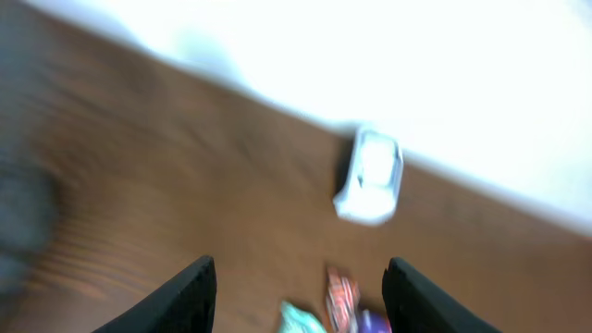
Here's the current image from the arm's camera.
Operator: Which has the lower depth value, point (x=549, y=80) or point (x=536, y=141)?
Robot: point (x=549, y=80)
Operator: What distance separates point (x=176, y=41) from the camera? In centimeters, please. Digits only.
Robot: 44.5
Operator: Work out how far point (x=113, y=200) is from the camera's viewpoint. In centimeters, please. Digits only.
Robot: 38.4
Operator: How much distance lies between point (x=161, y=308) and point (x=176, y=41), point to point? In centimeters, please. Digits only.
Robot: 46.4
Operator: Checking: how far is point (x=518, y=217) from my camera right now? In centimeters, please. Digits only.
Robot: 73.9
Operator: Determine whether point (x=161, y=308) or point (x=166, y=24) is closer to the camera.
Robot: point (x=161, y=308)
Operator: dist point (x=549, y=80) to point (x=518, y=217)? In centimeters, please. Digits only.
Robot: 46.7
